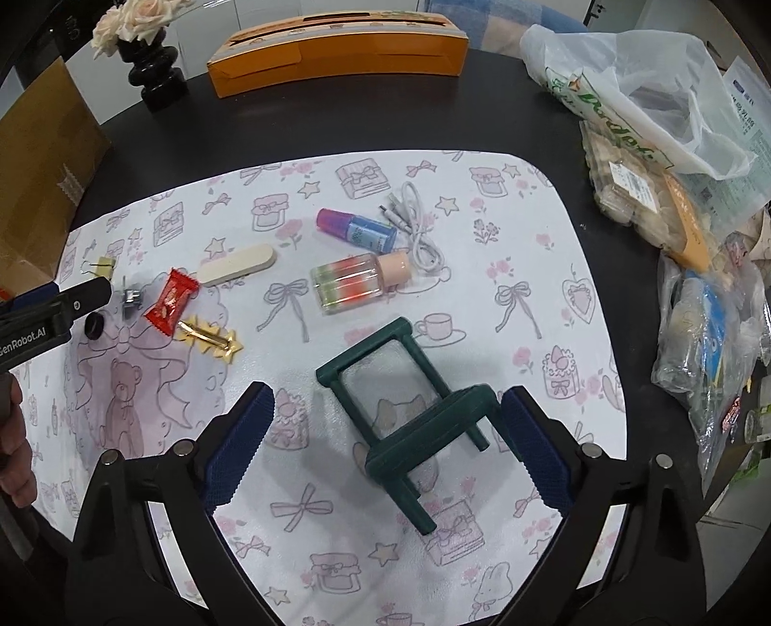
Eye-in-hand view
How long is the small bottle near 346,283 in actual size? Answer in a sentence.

Physically, the small bottle near 346,283 is about 0.060 meters in length.

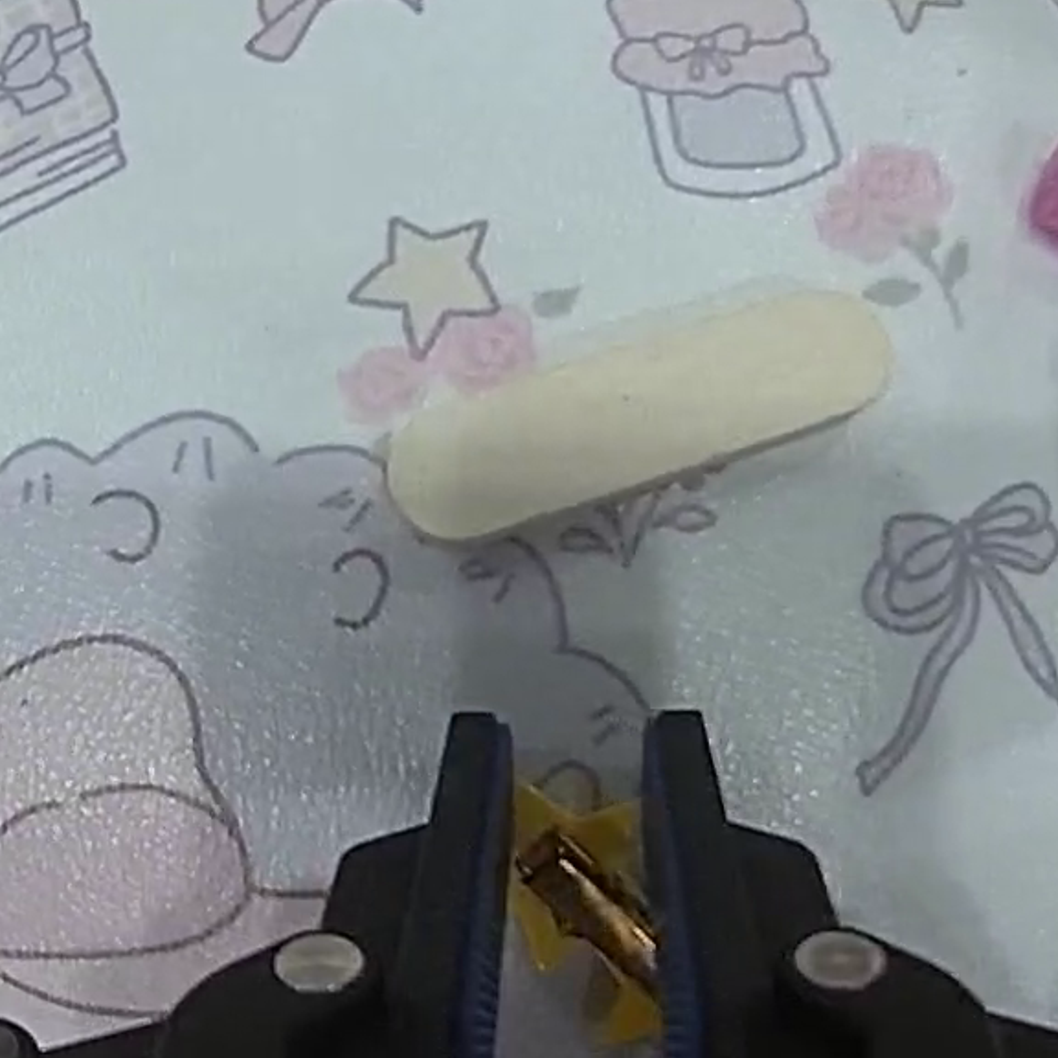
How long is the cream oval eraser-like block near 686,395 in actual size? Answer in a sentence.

Physically, the cream oval eraser-like block near 686,395 is about 0.065 meters in length.

